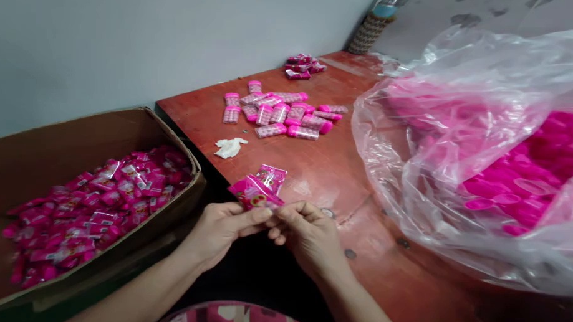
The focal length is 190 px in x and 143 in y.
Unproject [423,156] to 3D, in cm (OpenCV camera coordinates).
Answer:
(26.1, -1.7, 44.5)

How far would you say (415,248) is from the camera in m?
0.376

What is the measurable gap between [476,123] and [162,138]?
80.7 cm

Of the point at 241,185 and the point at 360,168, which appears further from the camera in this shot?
the point at 360,168

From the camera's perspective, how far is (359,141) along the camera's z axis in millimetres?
465

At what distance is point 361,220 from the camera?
37.9 cm

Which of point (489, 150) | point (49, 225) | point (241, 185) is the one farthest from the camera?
point (49, 225)

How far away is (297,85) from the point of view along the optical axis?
60.2 cm

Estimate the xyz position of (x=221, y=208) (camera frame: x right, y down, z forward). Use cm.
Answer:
(-8.6, 8.2, 25.2)

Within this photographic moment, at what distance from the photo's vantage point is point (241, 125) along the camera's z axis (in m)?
0.452

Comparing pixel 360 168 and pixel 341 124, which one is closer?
pixel 360 168

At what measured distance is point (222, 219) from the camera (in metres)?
0.231

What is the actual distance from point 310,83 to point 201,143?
0.446 meters

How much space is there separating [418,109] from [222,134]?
1.599 feet

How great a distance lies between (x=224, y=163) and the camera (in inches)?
14.95

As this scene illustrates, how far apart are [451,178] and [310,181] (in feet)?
0.741

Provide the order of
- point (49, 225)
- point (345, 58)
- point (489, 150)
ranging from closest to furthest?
1. point (489, 150)
2. point (49, 225)
3. point (345, 58)

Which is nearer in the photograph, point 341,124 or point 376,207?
point 376,207

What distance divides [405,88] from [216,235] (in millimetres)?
606

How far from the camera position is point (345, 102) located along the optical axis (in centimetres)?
58.8

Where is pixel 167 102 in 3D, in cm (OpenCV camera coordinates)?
(-31.9, -20.8, 45.2)

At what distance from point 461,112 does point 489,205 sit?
0.838 feet

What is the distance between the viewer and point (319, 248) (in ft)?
0.816
